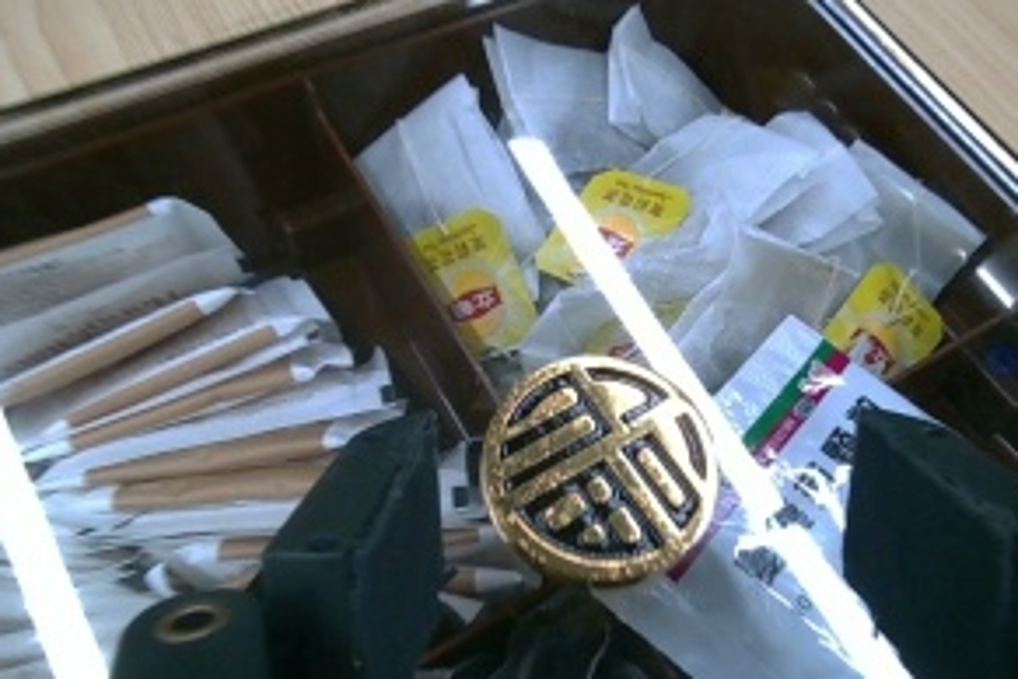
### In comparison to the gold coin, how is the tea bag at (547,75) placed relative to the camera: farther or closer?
farther

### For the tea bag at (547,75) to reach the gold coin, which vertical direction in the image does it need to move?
down

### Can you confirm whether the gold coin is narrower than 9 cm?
Yes

